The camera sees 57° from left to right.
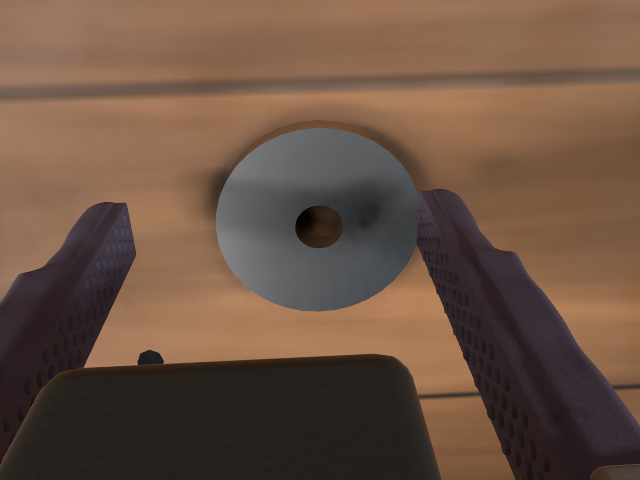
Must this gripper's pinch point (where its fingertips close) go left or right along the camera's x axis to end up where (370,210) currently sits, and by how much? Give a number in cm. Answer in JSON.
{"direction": "right", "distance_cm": 2.9}

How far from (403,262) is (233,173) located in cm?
6.6

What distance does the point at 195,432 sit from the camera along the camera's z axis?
0.140 feet

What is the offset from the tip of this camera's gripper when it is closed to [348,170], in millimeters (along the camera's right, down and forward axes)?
(22, -17, 19)

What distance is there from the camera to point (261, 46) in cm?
17.5

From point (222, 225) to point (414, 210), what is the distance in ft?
0.208

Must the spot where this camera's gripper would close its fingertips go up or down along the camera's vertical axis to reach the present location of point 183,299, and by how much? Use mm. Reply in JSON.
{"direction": "down", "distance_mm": 27}

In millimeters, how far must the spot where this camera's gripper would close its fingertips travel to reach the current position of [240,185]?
26

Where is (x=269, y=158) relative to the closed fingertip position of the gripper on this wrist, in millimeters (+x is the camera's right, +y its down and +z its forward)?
(-3, -20, 16)

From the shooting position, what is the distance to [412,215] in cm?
19.5

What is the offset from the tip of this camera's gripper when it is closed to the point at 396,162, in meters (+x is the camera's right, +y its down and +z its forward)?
(0.037, -0.020, 0.018)

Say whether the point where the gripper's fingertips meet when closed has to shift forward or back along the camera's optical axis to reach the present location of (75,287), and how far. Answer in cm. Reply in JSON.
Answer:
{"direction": "back", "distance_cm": 4.5}

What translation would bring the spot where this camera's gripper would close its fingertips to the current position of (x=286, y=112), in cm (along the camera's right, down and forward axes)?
(0.2, -3.5, 1.7)

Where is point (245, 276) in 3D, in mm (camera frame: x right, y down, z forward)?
(-26, 13, 204)

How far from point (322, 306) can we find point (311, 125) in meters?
0.066

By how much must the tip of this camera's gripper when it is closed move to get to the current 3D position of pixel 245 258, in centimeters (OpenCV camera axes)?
(-1.3, 1.1, 3.2)

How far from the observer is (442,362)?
0.237m

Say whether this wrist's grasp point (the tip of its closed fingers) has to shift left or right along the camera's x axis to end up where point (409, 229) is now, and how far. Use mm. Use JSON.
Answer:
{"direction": "right", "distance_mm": 42}

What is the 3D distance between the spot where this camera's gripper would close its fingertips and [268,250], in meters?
0.033

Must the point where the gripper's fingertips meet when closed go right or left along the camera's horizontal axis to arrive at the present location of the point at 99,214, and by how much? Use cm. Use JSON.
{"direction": "left", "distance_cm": 4.5}
